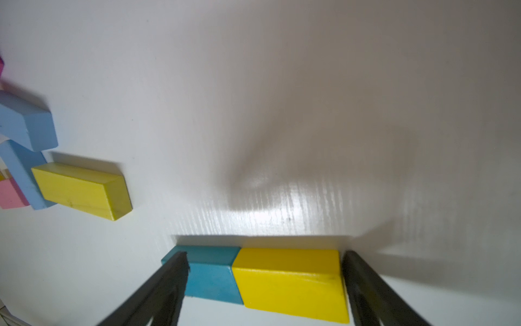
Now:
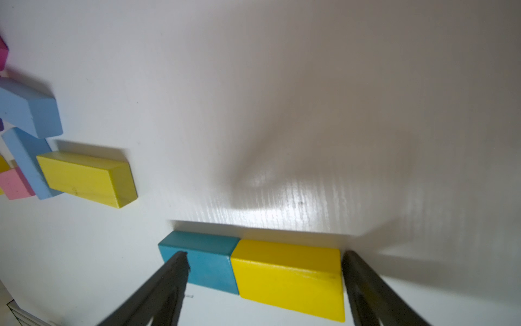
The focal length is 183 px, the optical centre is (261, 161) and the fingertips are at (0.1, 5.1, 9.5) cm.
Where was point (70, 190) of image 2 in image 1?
[65, 202]
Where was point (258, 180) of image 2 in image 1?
[257, 188]
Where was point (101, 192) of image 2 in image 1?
[96, 205]
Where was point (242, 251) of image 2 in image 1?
[243, 259]
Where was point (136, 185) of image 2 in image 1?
[131, 198]
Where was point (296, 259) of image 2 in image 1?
[294, 263]
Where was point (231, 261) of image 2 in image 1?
[233, 271]
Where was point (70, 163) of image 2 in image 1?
[65, 176]
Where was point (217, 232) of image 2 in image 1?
[218, 243]
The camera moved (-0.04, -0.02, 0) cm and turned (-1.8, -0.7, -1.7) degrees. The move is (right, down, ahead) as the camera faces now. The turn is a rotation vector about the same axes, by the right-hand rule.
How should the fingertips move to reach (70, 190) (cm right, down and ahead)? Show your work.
Same point in image 1: (65, 202)
Lens distortion: small
Corrected for the turn = (65, 202) rotated by (1.8, 0.7, 1.7) degrees = (70, 190)
Disparity in x = 70 - 70 = 0 px, too small to triangulate
Depth ≈ 13.8 cm
Right of the camera ≈ -14.5 cm
Down from the camera ≈ 2.0 cm
Offset = (right, down, depth) - fingertips = (-14.5, 2.0, 13.8) - (0.1, 5.1, 9.5) = (-14.6, -3.1, 4.3) cm
Would closing now pinch that exact spot? no
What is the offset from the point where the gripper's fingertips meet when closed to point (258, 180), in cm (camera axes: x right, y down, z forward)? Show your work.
Same point in image 1: (257, 188)
Lens distortion: small
Corrected for the turn = (257, 188) rotated by (1.8, 0.7, 1.7) degrees = (259, 182)
Disparity in y = 182 - 180 = 2 px, too small to triangulate
Depth ≈ 9.8 cm
Right of the camera = (x - centre x) × depth / focal length = (258 - 261) × 9.8 / 183 = -0.2 cm
Down from the camera = (y - centre y) × depth / focal length = (180 - 161) × 9.8 / 183 = 1.0 cm
Offset = (right, down, depth) - fingertips = (-0.2, 1.0, 9.8) - (0.1, 5.1, 9.5) = (-0.3, -4.1, 0.3) cm
Would closing now pinch that exact spot? no
